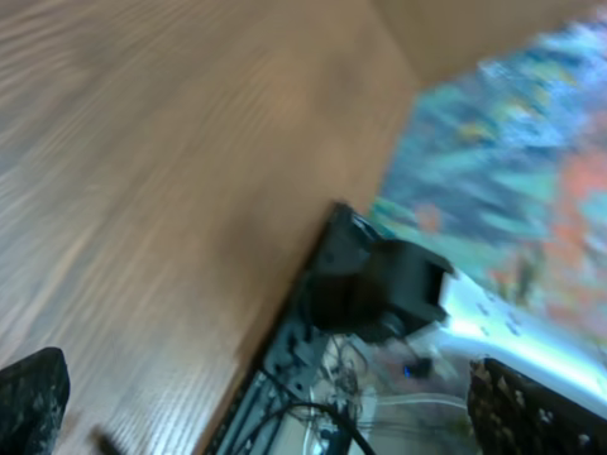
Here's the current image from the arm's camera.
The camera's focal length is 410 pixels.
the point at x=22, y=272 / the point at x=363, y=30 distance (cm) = 63
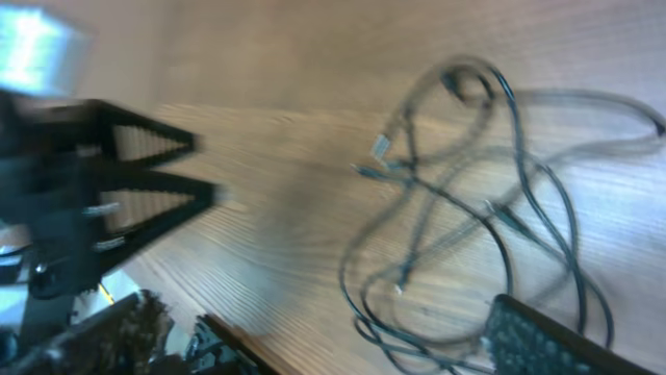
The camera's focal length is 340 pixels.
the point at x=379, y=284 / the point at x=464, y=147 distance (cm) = 18
